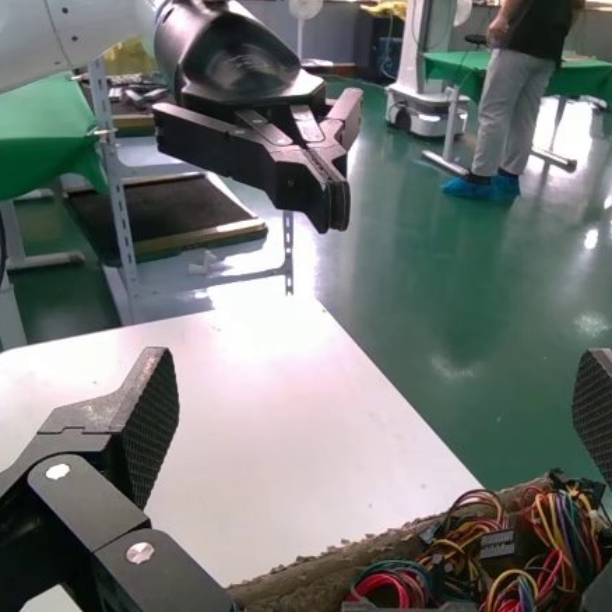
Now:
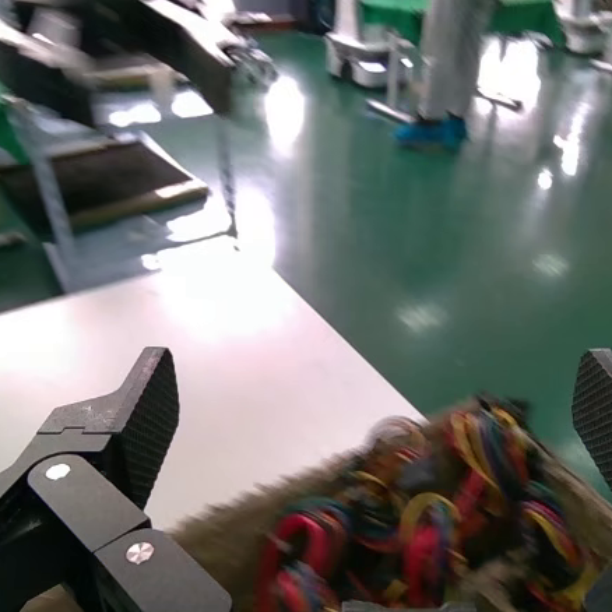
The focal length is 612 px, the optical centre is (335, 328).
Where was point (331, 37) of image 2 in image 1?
[392, 87]
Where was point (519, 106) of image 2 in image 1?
[571, 166]
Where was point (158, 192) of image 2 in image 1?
[220, 227]
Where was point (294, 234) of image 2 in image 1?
[342, 276]
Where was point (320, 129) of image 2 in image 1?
[373, 174]
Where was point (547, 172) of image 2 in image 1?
[594, 233]
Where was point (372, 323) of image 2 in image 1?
[413, 370]
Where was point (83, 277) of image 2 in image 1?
[141, 303]
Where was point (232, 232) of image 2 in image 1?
[287, 272]
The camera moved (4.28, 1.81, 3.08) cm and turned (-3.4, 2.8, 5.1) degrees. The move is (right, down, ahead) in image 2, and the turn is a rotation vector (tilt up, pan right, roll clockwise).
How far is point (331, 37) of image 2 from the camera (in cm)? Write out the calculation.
Same point in image 1: (392, 87)
Lens distortion: small
With the camera's turn undone = (392, 87) rotated by (3.4, -2.8, -5.1) degrees = (339, 42)
Shift in x = 339 − 331 = 8 px, too small to triangulate
Depth ≈ 384.0 cm
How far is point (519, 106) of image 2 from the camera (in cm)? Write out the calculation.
Same point in image 1: (571, 166)
Lens distortion: small
With the camera's turn undone = (571, 166) rotated by (3.4, -2.8, -5.1) degrees = (524, 110)
Shift in x = 524 − 519 = 5 px, too small to triangulate
Depth ≈ 374.1 cm
